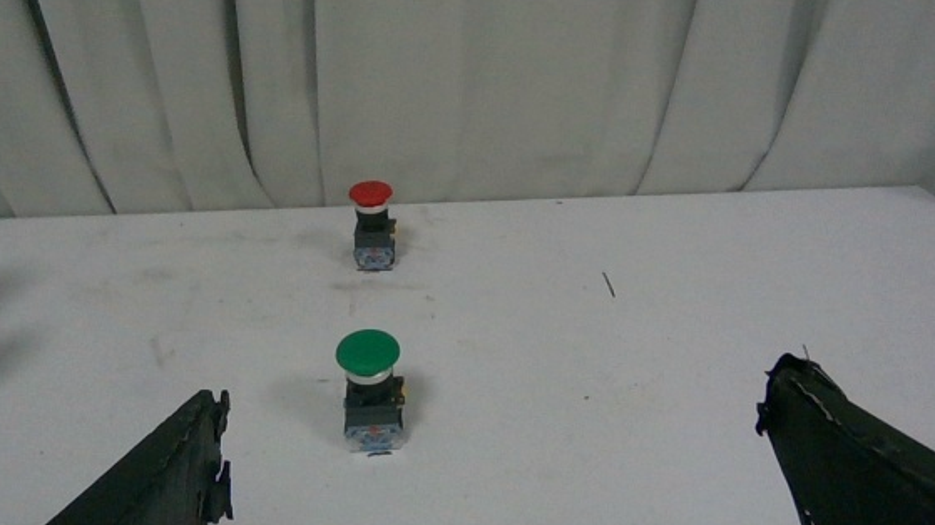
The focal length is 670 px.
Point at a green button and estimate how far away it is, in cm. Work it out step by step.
Pixel: (367, 353)
Endpoints: (337, 353), (398, 353)
Size in the image = 398 - 337 = 61 px
Actual size: about 3.7 cm
Distance = focal length * actual size / size in the image = 670 * 3.7 / 61 = 40.6 cm
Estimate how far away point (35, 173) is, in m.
0.68
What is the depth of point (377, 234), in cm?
58.7
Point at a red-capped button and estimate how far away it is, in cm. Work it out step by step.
Pixel: (373, 193)
Endpoints: (350, 193), (392, 193)
Size in the image = 392 - 350 = 42 px
Actual size: about 3.6 cm
Distance = focal length * actual size / size in the image = 670 * 3.6 / 42 = 57.4 cm
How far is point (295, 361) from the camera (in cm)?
50.8
